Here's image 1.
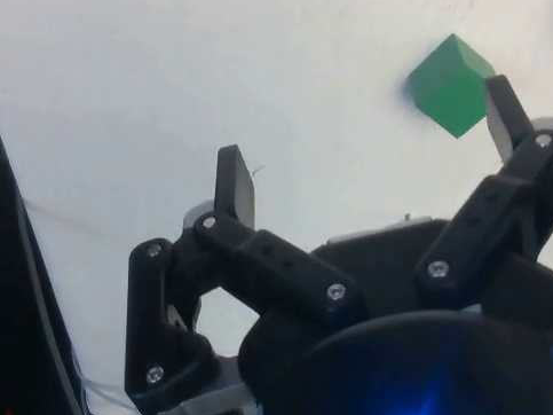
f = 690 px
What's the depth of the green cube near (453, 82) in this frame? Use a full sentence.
The green cube near (453, 82) is at a depth of 537 mm.
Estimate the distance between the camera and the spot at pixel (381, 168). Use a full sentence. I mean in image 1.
The z-distance from the camera to the spot at pixel (381, 168) is 652 mm.
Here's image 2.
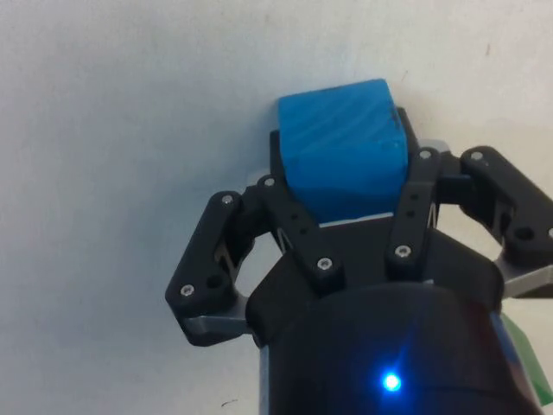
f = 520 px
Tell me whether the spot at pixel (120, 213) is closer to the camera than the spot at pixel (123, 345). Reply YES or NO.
YES.
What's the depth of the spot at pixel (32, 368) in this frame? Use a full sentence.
From the viewpoint of this photo, the spot at pixel (32, 368) is 382 mm away.
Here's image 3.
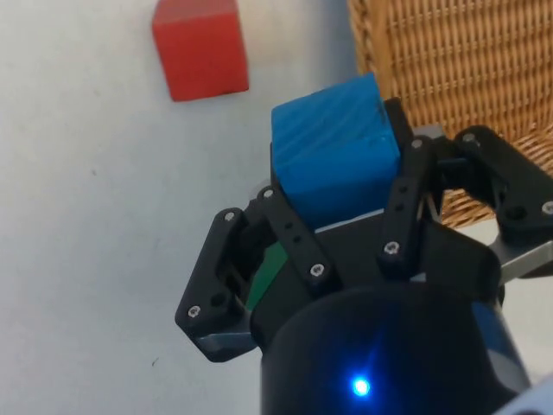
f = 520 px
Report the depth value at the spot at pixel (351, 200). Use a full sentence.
The spot at pixel (351, 200) appears at a camera distance of 182 mm.
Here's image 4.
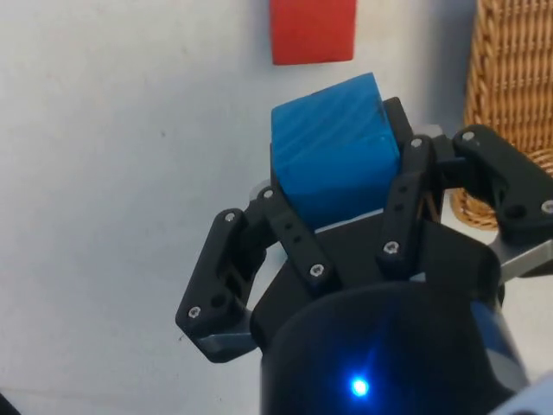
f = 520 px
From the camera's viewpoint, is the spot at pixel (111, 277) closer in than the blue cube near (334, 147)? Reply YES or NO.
NO.
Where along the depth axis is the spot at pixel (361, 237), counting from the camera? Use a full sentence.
The image puts the spot at pixel (361, 237) at a depth of 151 mm.
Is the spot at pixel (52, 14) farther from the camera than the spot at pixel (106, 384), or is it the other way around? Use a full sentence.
Between the spot at pixel (52, 14) and the spot at pixel (106, 384), the one lying at greater depth is the spot at pixel (106, 384).
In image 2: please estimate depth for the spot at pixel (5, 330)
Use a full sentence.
The spot at pixel (5, 330) sits 353 mm from the camera.
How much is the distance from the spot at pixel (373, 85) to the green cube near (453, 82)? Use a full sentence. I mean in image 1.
distance from the spot at pixel (373, 85) to the green cube near (453, 82) is roughly 80 mm
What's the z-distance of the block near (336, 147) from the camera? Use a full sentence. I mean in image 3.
The distance between the camera and the block near (336, 147) comes out to 171 mm.
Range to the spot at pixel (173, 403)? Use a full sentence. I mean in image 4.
The depth at the spot at pixel (173, 403) is 641 mm.
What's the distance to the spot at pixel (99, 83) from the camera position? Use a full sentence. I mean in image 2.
The depth of the spot at pixel (99, 83) is 239 mm.
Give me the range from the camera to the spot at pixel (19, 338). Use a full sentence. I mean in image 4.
The z-distance from the camera to the spot at pixel (19, 338) is 552 mm.
